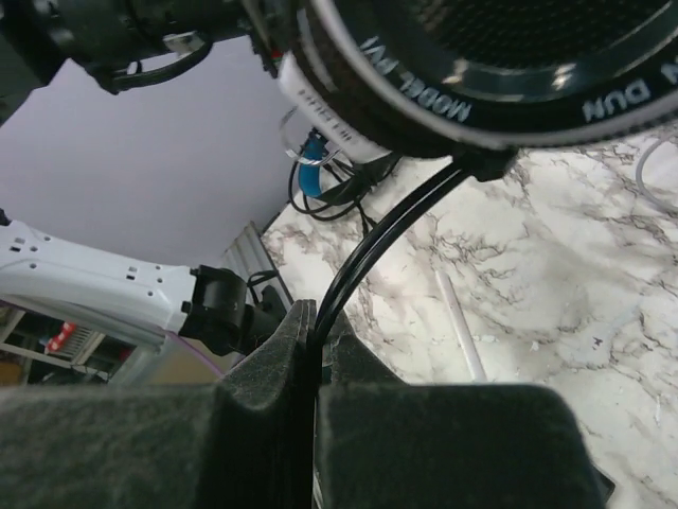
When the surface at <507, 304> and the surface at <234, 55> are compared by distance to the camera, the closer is the surface at <507, 304>.
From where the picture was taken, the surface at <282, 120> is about 70.4 cm away.
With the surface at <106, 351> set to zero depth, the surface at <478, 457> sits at -238.3 cm.
